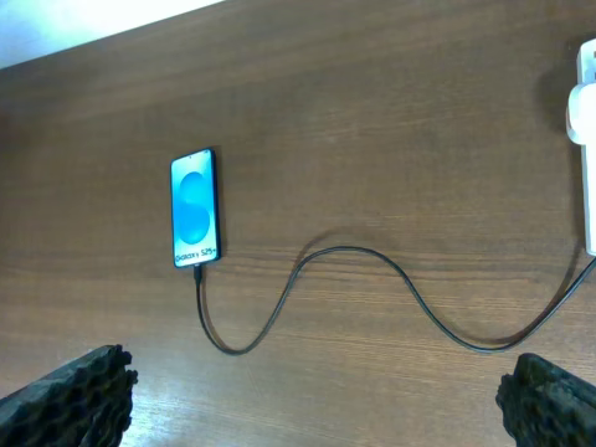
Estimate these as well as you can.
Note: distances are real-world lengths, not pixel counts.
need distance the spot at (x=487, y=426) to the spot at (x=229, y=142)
0.46 m
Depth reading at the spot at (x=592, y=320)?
0.35 m
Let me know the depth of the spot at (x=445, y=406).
0.39 m
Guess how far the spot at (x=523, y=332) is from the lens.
0.37 m
